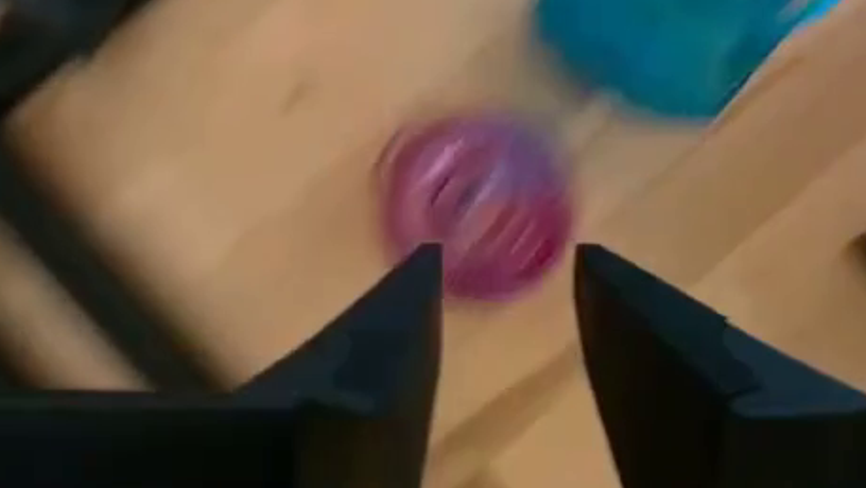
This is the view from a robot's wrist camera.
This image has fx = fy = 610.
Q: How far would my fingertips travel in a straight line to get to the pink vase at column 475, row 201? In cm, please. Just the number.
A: 14.6
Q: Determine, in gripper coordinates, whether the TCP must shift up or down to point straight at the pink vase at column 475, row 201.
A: down
